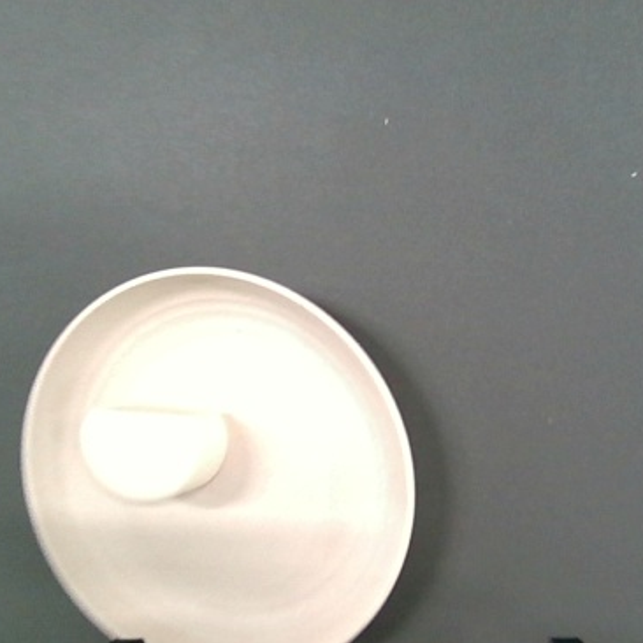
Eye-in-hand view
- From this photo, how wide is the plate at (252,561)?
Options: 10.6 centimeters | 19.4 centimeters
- 19.4 centimeters
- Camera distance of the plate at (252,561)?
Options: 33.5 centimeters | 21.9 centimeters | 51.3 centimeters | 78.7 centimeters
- 33.5 centimeters
